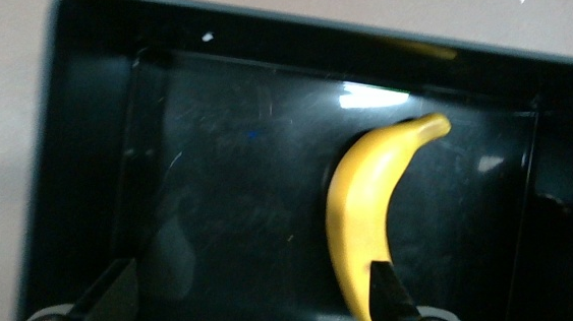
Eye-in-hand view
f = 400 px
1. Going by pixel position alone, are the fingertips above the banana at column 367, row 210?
no
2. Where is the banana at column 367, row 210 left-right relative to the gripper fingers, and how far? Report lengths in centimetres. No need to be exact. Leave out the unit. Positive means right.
7
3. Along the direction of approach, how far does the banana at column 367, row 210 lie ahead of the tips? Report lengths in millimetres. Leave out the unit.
89
